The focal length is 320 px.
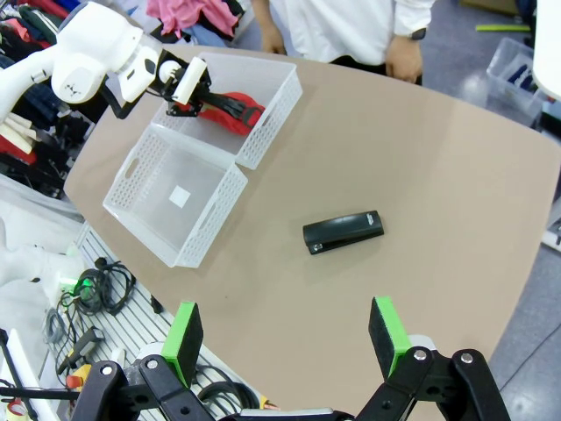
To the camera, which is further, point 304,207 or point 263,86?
point 263,86

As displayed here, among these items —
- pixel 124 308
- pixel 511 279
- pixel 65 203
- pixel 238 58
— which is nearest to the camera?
pixel 511 279

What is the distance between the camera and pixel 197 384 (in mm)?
642

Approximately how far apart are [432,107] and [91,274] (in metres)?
1.003

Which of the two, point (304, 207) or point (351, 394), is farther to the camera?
point (304, 207)

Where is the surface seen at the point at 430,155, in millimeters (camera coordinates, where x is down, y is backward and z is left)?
(-99, -472, -243)

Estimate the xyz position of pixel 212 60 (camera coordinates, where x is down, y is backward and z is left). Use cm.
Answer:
(-36.8, -68.0, 16.1)

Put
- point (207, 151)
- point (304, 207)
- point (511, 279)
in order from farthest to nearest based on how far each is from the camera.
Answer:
point (207, 151), point (304, 207), point (511, 279)

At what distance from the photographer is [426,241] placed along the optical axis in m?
0.436

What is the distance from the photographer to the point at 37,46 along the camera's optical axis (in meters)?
1.236

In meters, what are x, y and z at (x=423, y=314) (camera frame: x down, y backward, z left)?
(0.137, -0.405, -0.202)

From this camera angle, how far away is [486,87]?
4.466ft

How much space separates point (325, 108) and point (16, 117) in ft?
6.148

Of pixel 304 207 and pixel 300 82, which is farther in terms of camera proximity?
pixel 300 82

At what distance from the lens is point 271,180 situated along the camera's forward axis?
575 millimetres

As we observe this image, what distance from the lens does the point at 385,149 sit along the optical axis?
1.662 feet

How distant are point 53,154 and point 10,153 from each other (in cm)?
113.8

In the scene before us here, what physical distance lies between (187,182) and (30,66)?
424 mm

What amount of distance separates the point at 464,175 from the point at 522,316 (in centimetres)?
103.5

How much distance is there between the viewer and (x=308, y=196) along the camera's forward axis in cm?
53.4

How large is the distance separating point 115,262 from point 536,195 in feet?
3.303

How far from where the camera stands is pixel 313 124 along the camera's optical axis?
57.7 centimetres

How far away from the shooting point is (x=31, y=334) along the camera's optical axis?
1700 mm
